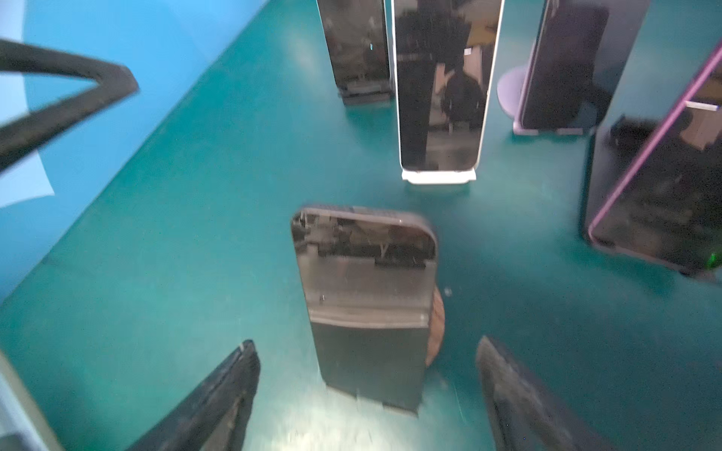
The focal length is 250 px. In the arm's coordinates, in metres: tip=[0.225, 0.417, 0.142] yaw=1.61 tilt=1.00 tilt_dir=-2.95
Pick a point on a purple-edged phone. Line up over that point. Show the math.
Purple-edged phone: at (656, 187)
Where the gripper would land: (386, 354)
Offset right in the picture ≈ 0.176 m
Offset up in the picture ≈ 0.085 m
Picture right, in the arm's axes = (cos(yaw), sin(yaw)) = (cos(1.61), sin(1.61)) = (-0.039, 0.999)
Picture up, in the arm's axes = (-sin(yaw), cos(yaw)) = (-0.999, -0.039)
Move = offset right × picture right + offset up × picture up = 0.176 × (-0.039, 0.999) + 0.085 × (-0.999, -0.039) = (-0.092, 0.173) m
Goal = tip + move = (0.225, 0.417) + (-0.092, 0.173) = (0.133, 0.590) m
Distance to move = √((-0.092)² + 0.173²) = 0.196 m
Lined up before the move (within 0.02 m)? 0.196 ≥ 0.02, so no
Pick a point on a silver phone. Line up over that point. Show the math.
Silver phone: at (441, 85)
Where the gripper would land: (386, 354)
Offset right in the picture ≈ 0.057 m
Offset up in the picture ≈ 0.174 m
Picture right, in the arm's axes = (cos(yaw), sin(yaw)) = (cos(1.61), sin(1.61)) = (-0.039, 0.999)
Picture up, in the arm's axes = (-sin(yaw), cos(yaw)) = (-0.999, -0.039)
Move = offset right × picture right + offset up × picture up = 0.057 × (-0.039, 0.999) + 0.174 × (-0.999, -0.039) = (-0.176, 0.050) m
Goal = tip + move = (0.225, 0.417) + (-0.176, 0.050) = (0.049, 0.467) m
Distance to move = √((-0.176)² + 0.050²) = 0.183 m
Lined up before the move (within 0.02 m)? 0.183 ≥ 0.02, so no
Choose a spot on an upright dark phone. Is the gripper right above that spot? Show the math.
Upright dark phone: at (363, 297)
Where the gripper would land: (386, 354)
Offset right in the picture ≈ -0.006 m
Offset up in the picture ≈ 0.025 m
Picture right, in the arm's axes = (cos(yaw), sin(yaw)) = (cos(1.61), sin(1.61)) = (-0.039, 0.999)
Picture up, in the arm's axes = (-sin(yaw), cos(yaw)) = (-0.999, -0.039)
Move = offset right × picture right + offset up × picture up = -0.006 × (-0.039, 0.999) + 0.025 × (-0.999, -0.039) = (-0.025, -0.007) m
Goal = tip + move = (0.225, 0.417) + (-0.025, -0.007) = (0.200, 0.410) m
Distance to move = √((-0.025)² + (-0.007)²) = 0.026 m
Lined up (within 0.02 m)? 0.026 ≥ 0.02, so no
